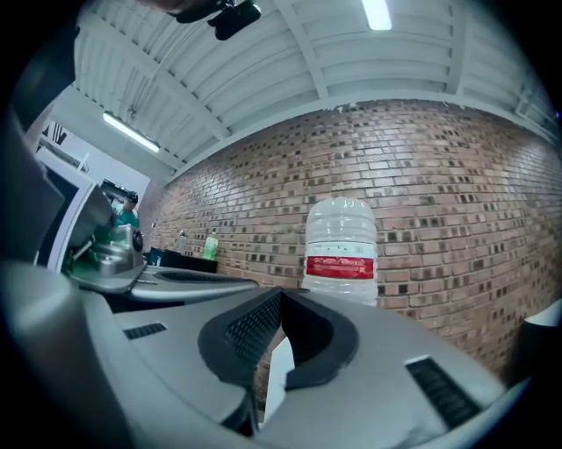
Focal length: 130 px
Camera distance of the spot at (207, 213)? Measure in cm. About 118.1 centimetres
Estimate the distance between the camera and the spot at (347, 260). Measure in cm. About 31.0 centimetres
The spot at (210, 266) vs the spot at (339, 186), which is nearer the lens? The spot at (339, 186)
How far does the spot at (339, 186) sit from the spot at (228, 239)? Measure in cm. About 83.2 centimetres
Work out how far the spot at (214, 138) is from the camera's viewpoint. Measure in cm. About 188.2 centimetres
